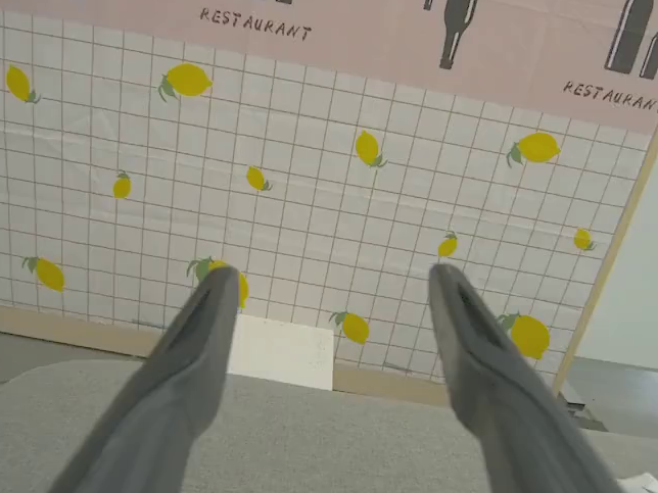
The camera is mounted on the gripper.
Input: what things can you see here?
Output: there's a lemon-print grid backdrop with a pink band on top, a grey surface, a flat white rectangle and two blurry dark gripper fingers.
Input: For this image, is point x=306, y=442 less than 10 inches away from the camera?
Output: No
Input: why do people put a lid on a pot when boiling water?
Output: it traps the heat so the water boils faster.
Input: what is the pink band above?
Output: it's above the white grid area with the lemons on it.
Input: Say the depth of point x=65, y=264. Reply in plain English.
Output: The depth of point x=65, y=264 is 36.6 inches.
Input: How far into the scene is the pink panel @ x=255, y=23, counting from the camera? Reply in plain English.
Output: The picture puts the pink panel @ x=255, y=23 at a depth of 30.6 inches.
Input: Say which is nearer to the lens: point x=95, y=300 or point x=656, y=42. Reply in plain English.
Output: Measured from the camera, the closer of point x=95, y=300 and point x=656, y=42 is point x=656, y=42.
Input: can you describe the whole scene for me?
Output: a grey surface sits in front of a white gridded sheet covered in yellow lemons, with a pink strip along the top that has lettering and cutlery shapes on it. two dark, out-of-focus gripper fingers reach in from the bottom, and a flat white rectangle lies near the base of the sheet.
